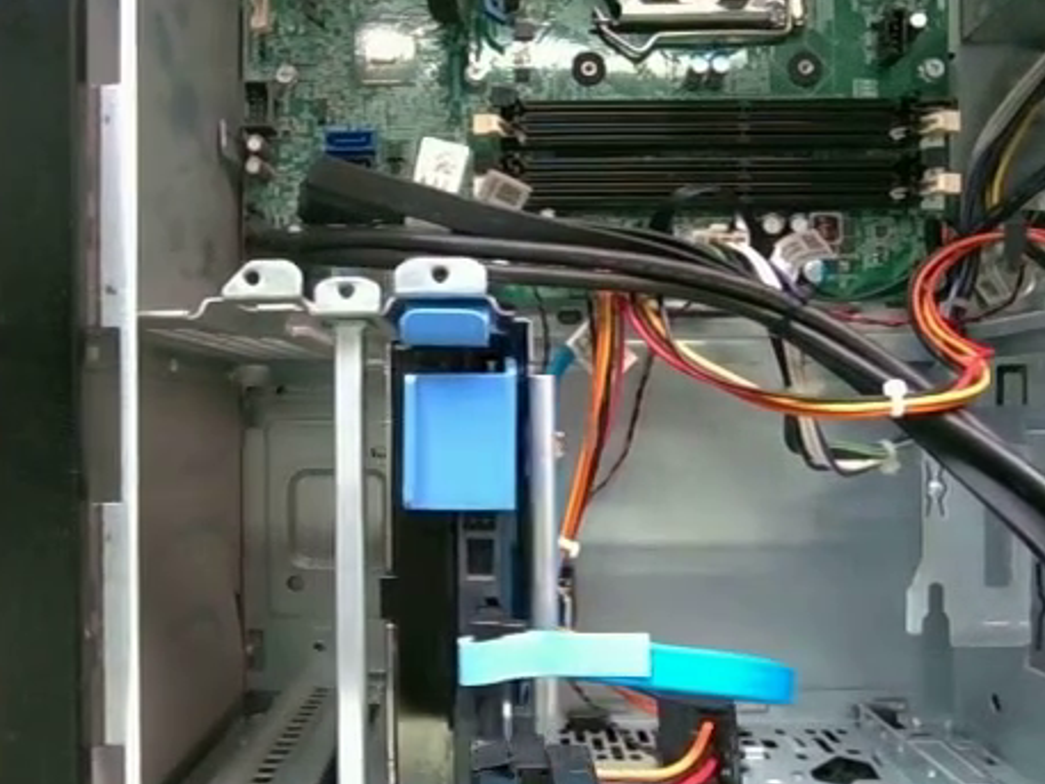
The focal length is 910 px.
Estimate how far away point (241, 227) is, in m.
0.310
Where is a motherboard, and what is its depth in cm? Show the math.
Position in the image: (597, 40)
Edges: (245, 81), (950, 81)
Apparent size = 950 - 245 = 705 px
True size: about 24.3 cm
Distance = focal length * true size / apparent size = 910 * 24.3 / 705 = 31.4 cm
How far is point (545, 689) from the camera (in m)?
0.182
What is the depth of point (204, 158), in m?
0.274
